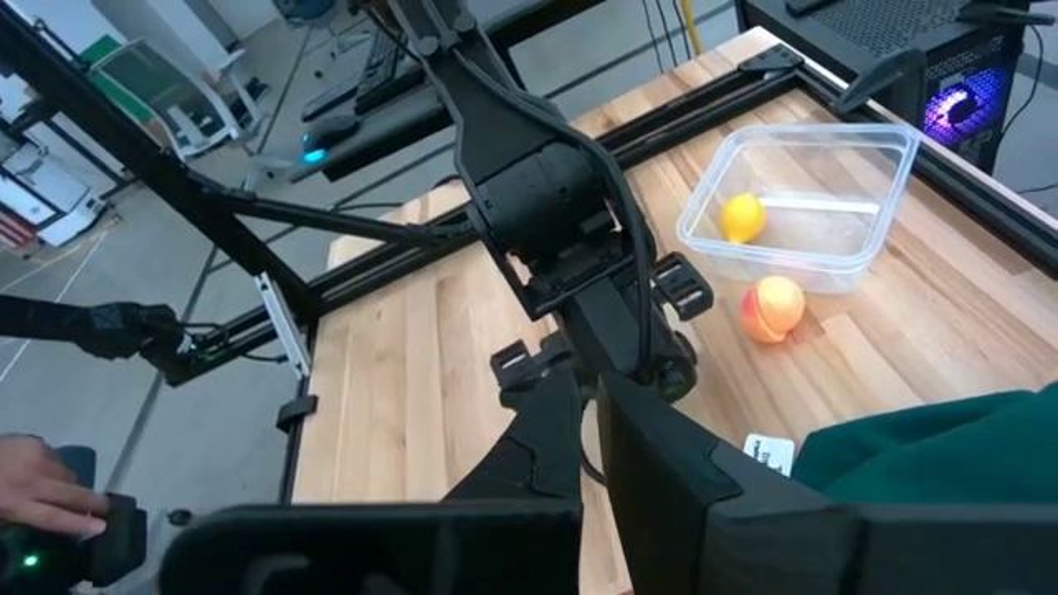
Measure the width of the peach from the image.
2.2 in.

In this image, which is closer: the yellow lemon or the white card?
The white card.

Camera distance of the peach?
17.6 in.

